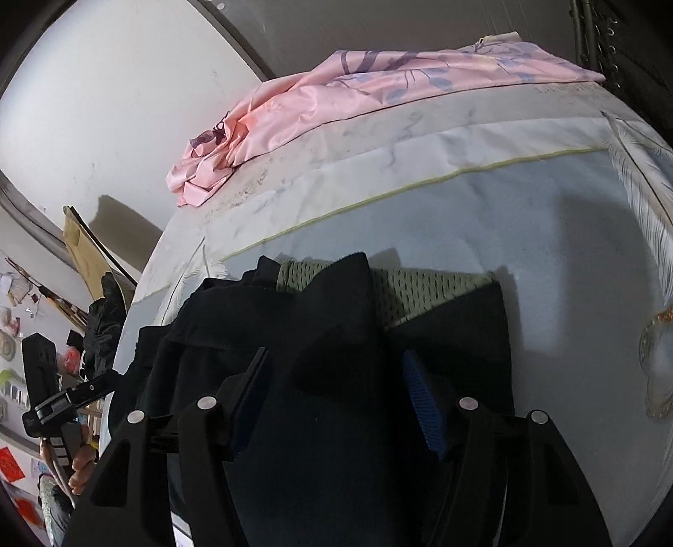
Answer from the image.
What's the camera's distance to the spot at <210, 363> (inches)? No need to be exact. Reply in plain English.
It's 7 inches away.
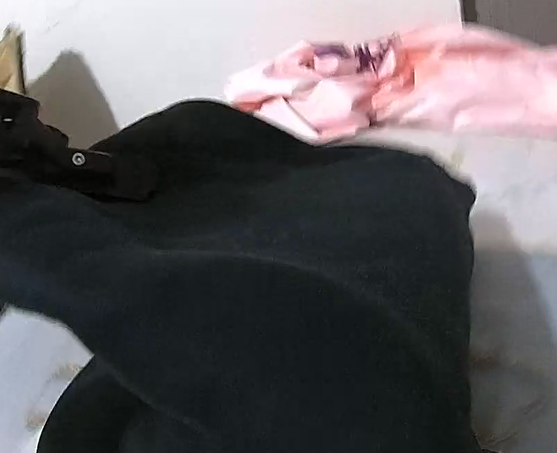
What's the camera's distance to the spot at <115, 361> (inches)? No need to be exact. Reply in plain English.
It's 3 inches away.
